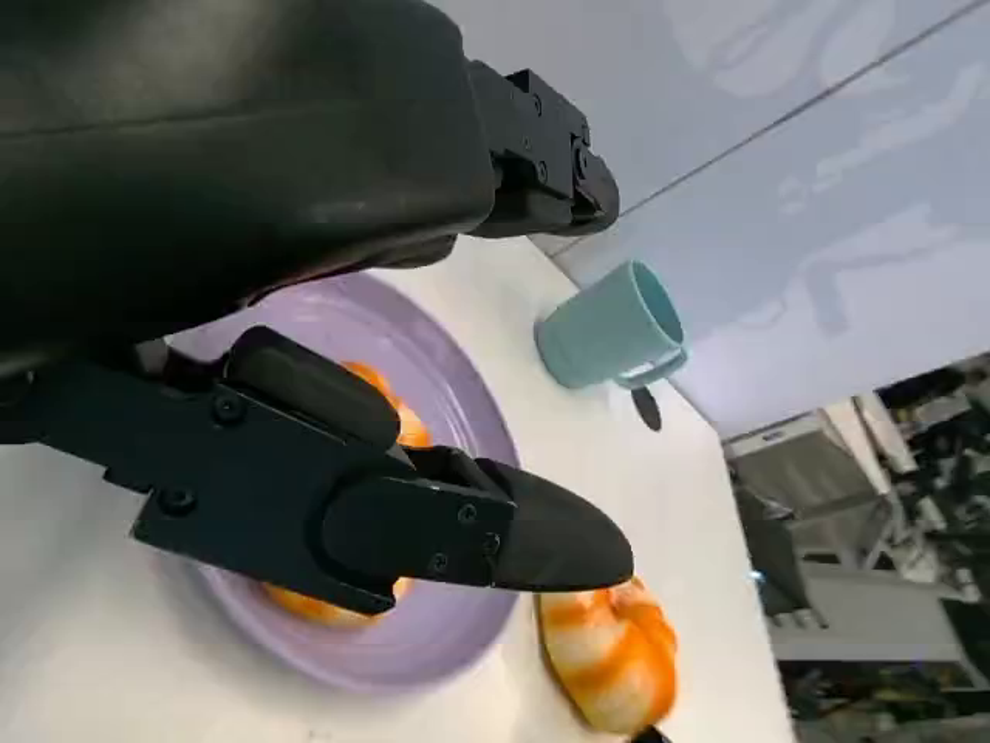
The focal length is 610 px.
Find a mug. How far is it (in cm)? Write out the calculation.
Position in the image: (621, 325)
Edge pixels: (555, 378), (672, 302)
Apparent size = √((672 − 555)² + (378 − 302)²) = 140 px
Physical size ≈ 11.4 cm
Depth = focal length × physical size ÷ apparent size = 610 × 11.4 ÷ 140 = 49.7 cm
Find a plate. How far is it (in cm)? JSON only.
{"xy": [351, 318], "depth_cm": 32.1}
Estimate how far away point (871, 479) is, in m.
1.437
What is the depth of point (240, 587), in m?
0.208
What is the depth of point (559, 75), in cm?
46.1
